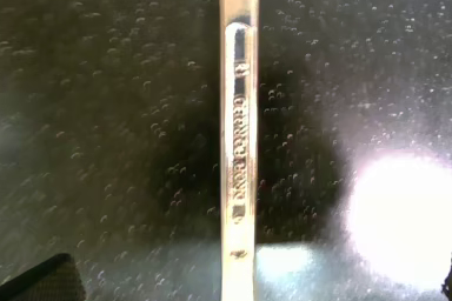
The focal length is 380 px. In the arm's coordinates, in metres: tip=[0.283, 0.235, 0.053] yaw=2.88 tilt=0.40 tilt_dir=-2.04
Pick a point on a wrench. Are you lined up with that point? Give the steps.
Wrench: at (238, 135)
Going straight down, the gripper lands at: (253, 223)
Error right in the image ~ -0.007 m
Error up in the image ~ 0.032 m
Image right, in the arm's axes = (cos(yaw), sin(yaw)) = (cos(2.88), sin(2.88)) = (-0.966, 0.259)
Image up, in the arm's axes = (-sin(yaw), cos(yaw)) = (-0.259, -0.966)
Move = error right * image right + error up * image up = -0.007 * (-0.966, 0.259) + 0.032 * (-0.259, -0.966) = (-0.002, -0.033) m
Goal = tip + move = (0.283, 0.235) + (-0.002, -0.033) = (0.281, 0.202) m
Distance to move = sqrt((-0.002)**2 + (-0.033)**2) = 0.033 m
Lined up (within 0.02 m)? 0.033 >= 0.02, so no
